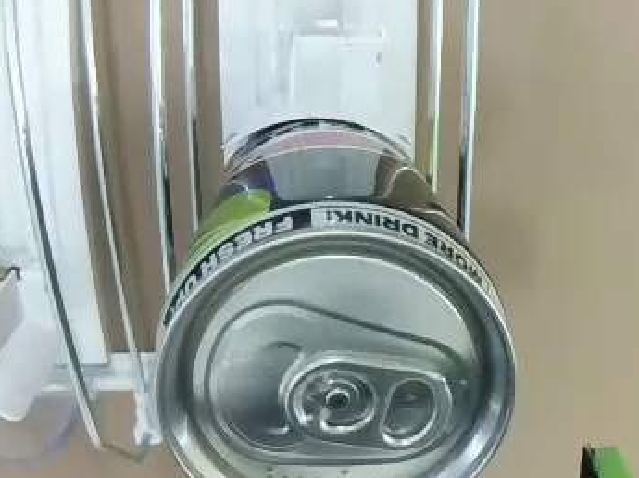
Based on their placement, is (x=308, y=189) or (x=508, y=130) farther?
(x=508, y=130)

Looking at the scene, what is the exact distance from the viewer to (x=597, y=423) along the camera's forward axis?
10.85 inches

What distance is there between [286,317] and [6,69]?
17.6 cm

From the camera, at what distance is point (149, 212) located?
0.238 m

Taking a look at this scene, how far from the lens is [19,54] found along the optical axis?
0.704 feet

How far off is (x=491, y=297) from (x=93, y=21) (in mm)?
178

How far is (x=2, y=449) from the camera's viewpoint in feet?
0.898

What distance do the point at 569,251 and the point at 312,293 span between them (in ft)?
0.600

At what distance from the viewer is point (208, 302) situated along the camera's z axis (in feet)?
0.306

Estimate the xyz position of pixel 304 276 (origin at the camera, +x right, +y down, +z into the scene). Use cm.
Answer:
(-0.2, 0.5, 9.3)

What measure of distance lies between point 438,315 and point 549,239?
168 millimetres

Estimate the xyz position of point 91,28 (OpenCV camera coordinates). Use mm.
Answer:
(-79, -72, 215)

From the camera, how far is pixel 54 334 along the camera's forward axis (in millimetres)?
242

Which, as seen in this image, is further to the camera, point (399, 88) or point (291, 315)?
point (399, 88)

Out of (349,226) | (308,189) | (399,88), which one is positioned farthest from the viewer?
(399,88)

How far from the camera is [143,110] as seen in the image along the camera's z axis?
0.741 ft

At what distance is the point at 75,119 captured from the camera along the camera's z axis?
0.730 feet

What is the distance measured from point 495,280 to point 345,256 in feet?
0.564

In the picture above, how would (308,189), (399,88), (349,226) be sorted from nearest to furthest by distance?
(349,226) → (308,189) → (399,88)

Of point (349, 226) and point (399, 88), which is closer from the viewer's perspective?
point (349, 226)

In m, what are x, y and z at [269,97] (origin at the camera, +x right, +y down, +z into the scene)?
(-0.017, -0.048, 0.222)

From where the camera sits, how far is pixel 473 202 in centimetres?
24.1

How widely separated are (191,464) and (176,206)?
149mm
